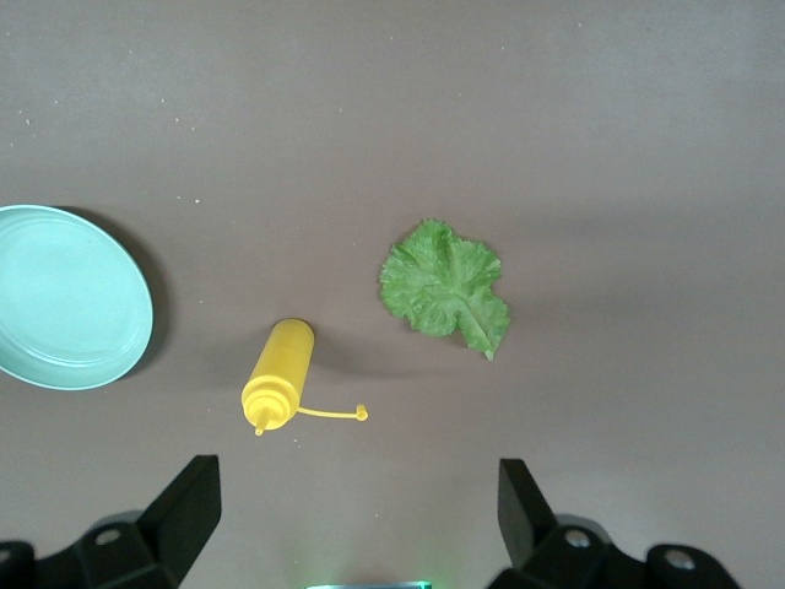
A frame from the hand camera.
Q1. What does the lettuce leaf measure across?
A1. about 14.8 cm

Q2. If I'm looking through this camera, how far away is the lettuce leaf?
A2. about 49.6 cm

